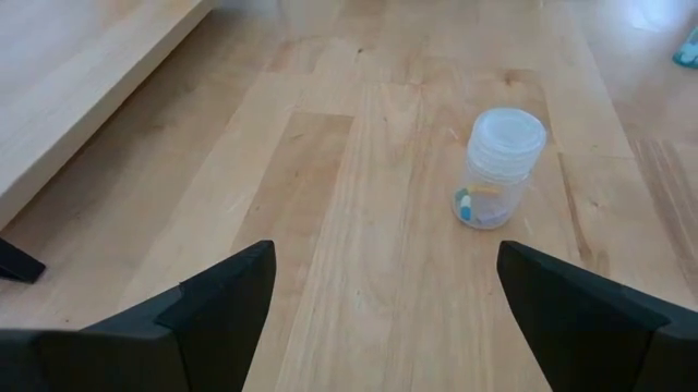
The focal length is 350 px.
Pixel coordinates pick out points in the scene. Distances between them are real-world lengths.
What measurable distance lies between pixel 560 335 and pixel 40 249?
25.8cm

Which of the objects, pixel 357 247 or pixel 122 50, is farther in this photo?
pixel 122 50

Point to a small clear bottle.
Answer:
(500, 169)

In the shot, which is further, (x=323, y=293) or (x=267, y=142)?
(x=267, y=142)

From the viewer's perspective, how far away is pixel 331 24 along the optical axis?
1.164 ft

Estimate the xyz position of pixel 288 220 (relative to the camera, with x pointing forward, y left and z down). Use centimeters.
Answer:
(20.7, 3.7, 1.2)

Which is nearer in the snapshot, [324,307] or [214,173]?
[324,307]

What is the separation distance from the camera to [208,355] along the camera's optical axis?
0.071 meters

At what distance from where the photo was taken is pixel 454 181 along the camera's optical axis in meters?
0.220

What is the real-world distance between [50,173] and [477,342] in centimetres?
23.7

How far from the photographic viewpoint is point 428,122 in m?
0.255

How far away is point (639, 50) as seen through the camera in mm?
301

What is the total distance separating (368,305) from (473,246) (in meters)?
0.066

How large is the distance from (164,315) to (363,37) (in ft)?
1.070

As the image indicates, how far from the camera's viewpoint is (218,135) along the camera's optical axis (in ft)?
0.845

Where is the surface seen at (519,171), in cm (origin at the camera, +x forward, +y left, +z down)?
(15.8, -7.5, -1.3)

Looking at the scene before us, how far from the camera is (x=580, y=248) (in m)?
0.187

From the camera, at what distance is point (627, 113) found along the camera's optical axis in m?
0.252
